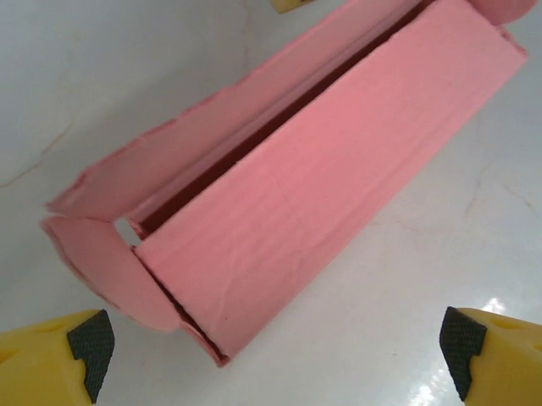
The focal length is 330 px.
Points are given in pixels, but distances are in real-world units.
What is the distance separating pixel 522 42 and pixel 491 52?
18.3 centimetres

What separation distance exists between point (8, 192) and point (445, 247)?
0.26 m

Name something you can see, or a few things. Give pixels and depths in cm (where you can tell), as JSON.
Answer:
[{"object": "paper box", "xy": [322, 169]}, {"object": "white table", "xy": [127, 68], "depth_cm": 22.0}]

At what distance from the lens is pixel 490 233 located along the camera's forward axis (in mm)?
208

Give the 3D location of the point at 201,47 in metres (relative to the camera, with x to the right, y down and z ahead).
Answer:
(-0.048, -0.107, 0.229)

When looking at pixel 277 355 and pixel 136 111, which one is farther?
pixel 136 111

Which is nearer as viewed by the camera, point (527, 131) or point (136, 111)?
point (136, 111)

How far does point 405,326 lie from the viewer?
0.616 ft

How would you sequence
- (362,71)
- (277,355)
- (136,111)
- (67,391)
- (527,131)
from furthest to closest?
(527,131)
(136,111)
(277,355)
(362,71)
(67,391)

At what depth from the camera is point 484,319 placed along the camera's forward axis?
0.267 feet

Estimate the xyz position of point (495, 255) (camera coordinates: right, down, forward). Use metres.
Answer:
(0.139, 0.033, 0.204)

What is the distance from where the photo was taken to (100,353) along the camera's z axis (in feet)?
0.29

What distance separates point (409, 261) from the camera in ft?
0.65

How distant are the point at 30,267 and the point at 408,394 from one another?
0.712 ft

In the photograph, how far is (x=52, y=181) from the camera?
194 mm

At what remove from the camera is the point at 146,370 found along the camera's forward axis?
171 mm

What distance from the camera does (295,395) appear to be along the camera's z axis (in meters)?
0.17

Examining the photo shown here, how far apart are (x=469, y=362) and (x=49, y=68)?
0.878 ft
